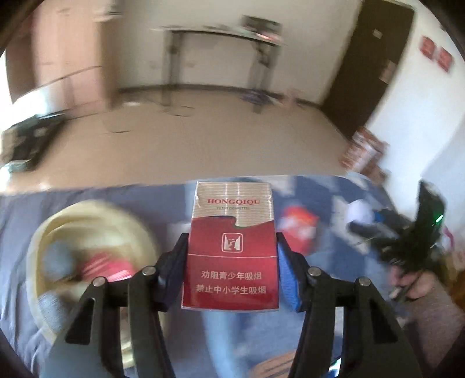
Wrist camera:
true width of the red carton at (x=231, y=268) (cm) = 5
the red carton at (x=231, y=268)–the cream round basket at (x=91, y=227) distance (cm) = 28
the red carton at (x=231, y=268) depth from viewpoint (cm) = 9
